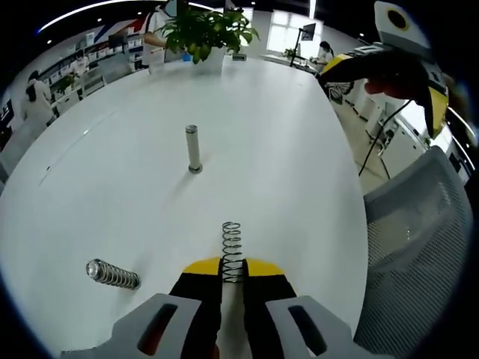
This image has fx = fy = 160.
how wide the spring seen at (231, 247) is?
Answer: 1.7cm
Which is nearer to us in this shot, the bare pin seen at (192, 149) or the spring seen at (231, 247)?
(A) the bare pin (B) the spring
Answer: B
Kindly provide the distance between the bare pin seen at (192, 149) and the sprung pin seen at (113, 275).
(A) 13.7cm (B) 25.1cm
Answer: A
